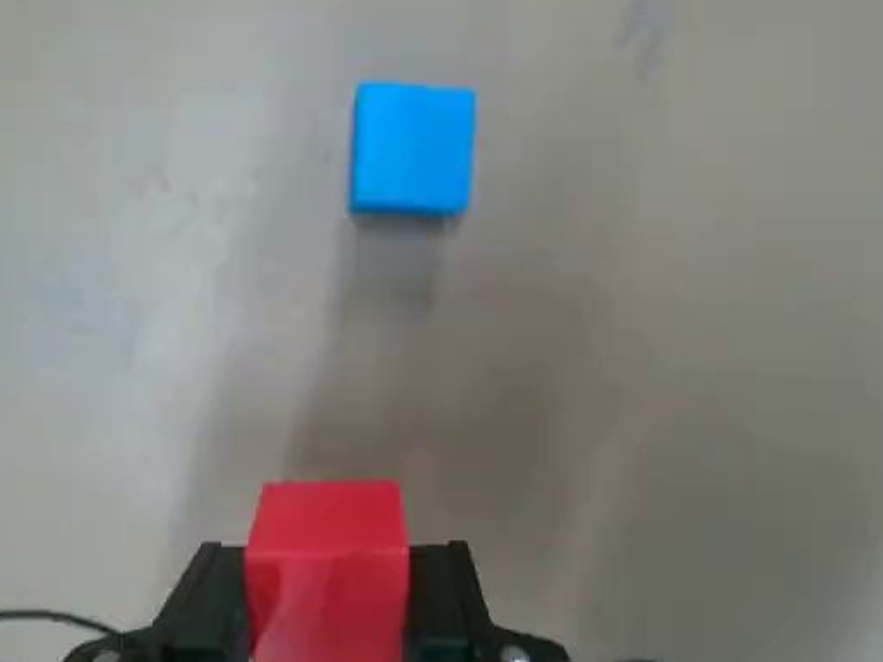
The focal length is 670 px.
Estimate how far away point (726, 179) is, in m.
0.242
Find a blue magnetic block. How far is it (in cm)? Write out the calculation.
Pixel: (410, 148)
Edge pixels: (409, 219), (415, 87)
Size in pixels = √((415 − 409)² + (219 − 87)²) = 132 px
Physical size ≈ 3.8 cm
Distance from the camera = focal length × physical size / size in pixels = 670 × 3.8 / 132 = 19.3 cm
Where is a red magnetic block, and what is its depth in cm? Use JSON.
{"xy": [324, 583], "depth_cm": 12.7}
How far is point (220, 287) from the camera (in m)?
0.229
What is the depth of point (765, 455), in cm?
25.8
